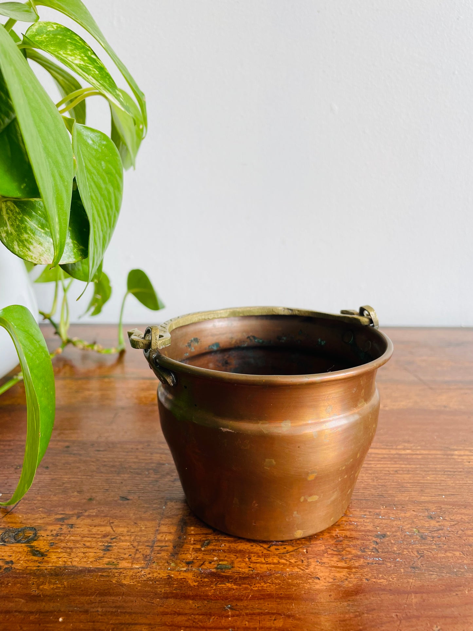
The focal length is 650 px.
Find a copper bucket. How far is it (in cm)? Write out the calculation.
Position in the image: (266, 412)
Opposite edges: (242, 310), (299, 537)
Span in the image = √((299 - 242)² + (537 - 310)²) = 234 px
Real span ≈ 11.4 cm
Depth = focal length × real span / span in the image = 650 × 11.4 / 234 = 31.7 cm
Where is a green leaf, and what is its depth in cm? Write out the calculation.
Position in the image: (98, 187)
Opposite edges: (91, 278), (94, 129)
Span in the image = √((94 - 91)² + (278 - 129)²) = 149 px
Real span ≈ 6.9 cm
Depth = focal length × real span / span in the image = 650 × 6.9 / 149 = 30.1 cm
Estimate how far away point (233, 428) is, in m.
0.30
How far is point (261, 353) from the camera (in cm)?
41.9
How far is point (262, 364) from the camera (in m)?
0.42
